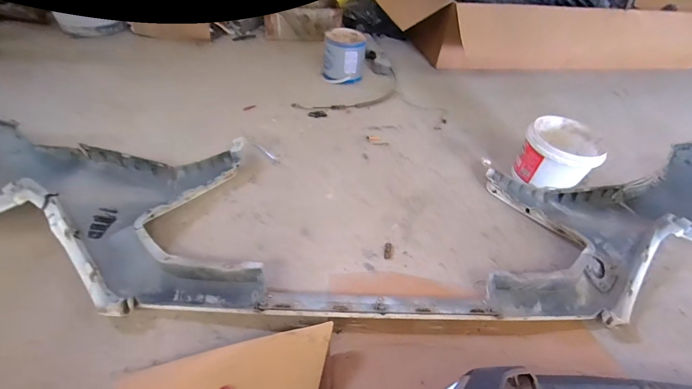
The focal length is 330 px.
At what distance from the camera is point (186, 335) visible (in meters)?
0.574

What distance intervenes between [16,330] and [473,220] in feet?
3.082

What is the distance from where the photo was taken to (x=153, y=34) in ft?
4.849

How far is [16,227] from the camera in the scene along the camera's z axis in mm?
761

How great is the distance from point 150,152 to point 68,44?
949 millimetres

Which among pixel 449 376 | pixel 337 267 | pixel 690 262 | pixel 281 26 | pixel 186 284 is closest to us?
pixel 449 376

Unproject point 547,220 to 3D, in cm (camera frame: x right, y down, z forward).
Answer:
(50.1, 6.6, 81.9)

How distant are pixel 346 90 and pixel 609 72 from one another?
106.7 centimetres

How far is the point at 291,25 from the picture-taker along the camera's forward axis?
1.511m

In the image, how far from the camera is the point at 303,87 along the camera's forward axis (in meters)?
1.210

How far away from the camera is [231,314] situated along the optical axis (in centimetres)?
58.9

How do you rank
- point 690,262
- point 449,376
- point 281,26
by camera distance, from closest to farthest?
point 449,376 → point 690,262 → point 281,26

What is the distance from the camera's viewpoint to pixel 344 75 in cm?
124.2

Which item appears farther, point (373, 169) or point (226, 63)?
point (226, 63)

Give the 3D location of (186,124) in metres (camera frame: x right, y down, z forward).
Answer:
(-0.491, -0.216, 1.014)

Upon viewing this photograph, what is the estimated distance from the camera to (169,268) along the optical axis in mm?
614

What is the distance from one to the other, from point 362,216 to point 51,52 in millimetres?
1469

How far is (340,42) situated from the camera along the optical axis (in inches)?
47.72

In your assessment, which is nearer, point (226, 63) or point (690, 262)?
point (690, 262)

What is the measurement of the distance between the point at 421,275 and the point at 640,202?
2.183 feet

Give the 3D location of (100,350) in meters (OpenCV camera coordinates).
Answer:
(-0.411, 0.261, 0.550)

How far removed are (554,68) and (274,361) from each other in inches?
62.13
